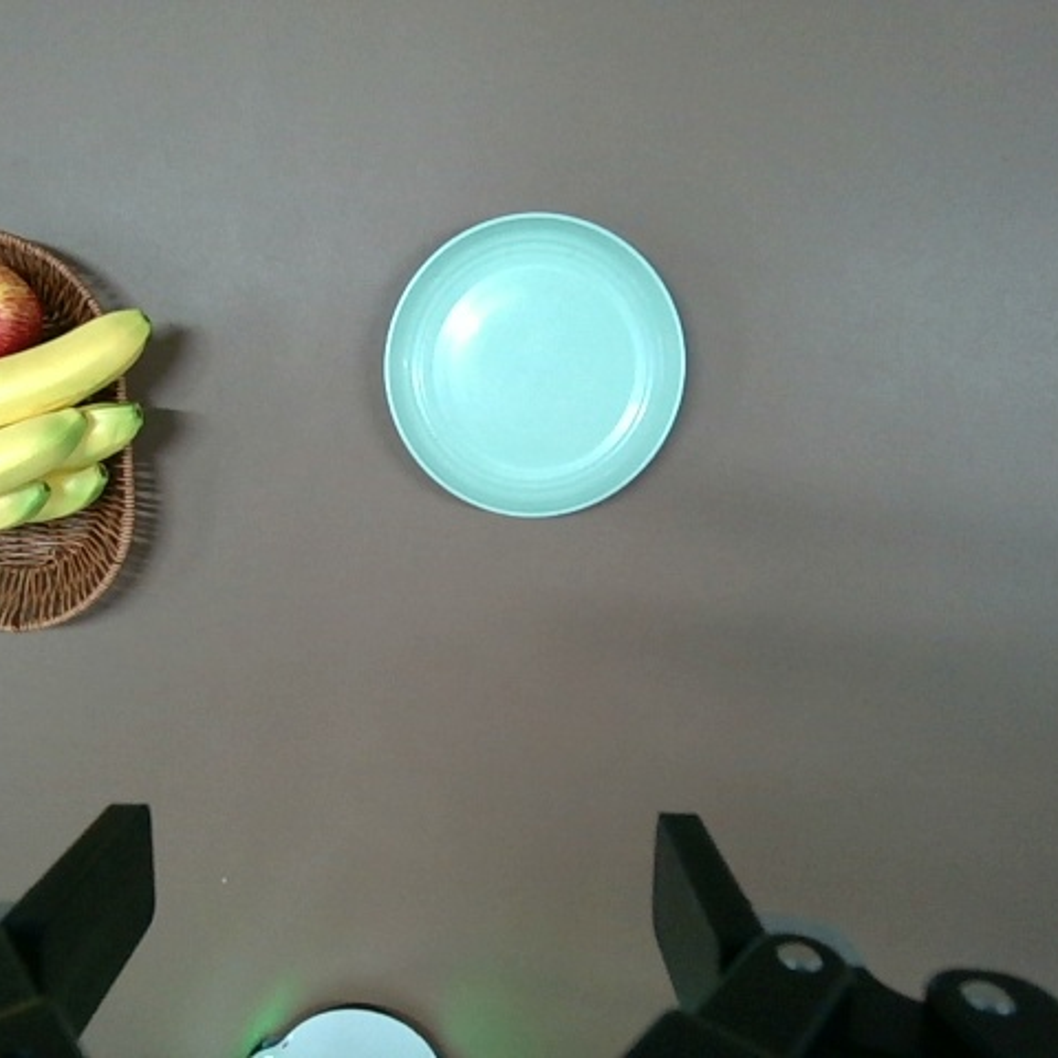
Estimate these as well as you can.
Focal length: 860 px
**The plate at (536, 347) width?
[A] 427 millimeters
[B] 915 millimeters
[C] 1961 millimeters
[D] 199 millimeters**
[D]

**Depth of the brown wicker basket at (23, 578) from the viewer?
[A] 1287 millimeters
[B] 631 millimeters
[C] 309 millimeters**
[B]

